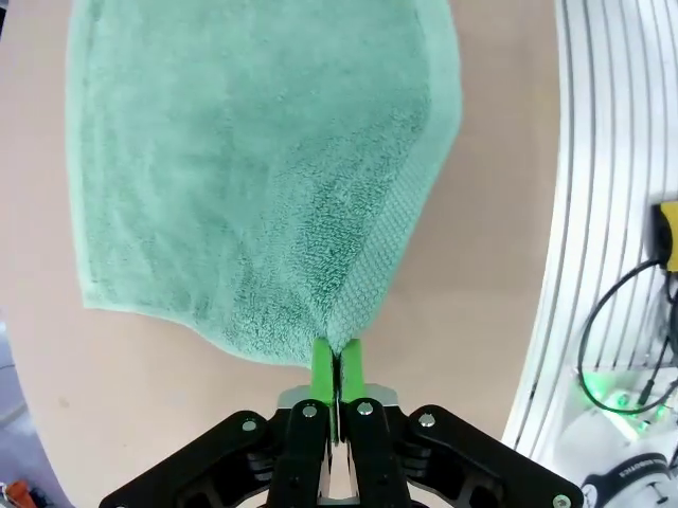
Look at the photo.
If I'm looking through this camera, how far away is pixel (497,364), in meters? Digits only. 0.287
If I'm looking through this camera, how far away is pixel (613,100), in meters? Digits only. 0.341
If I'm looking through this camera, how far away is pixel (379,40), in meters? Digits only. 0.226
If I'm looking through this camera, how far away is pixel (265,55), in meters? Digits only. 0.239
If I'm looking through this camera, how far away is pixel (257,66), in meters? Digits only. 0.241
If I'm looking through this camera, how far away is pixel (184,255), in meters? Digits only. 0.299
